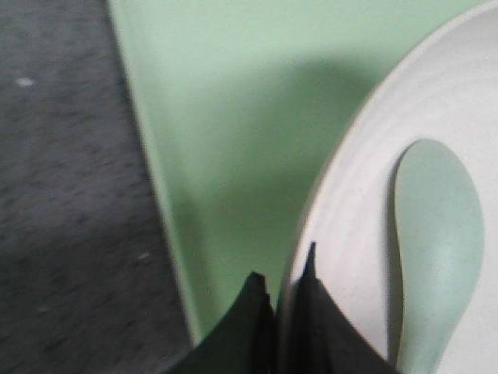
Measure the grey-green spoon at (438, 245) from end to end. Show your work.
True span ≈ 8.0 cm
Endpoints: (437, 142), (441, 356)
Apparent span = √((441 − 437)² + (356 − 142)²) = 214 px
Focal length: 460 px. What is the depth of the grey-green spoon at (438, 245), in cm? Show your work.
Depth = focal length × true span / apparent span = 460 × 8.0 / 214 = 17.2 cm
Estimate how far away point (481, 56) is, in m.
0.16
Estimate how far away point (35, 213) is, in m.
0.19
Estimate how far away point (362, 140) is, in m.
0.14
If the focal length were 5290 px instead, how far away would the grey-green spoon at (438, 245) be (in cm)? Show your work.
Depth = focal length × true span / apparent span = 5290 × 8.0 / 214 = 197.8 cm
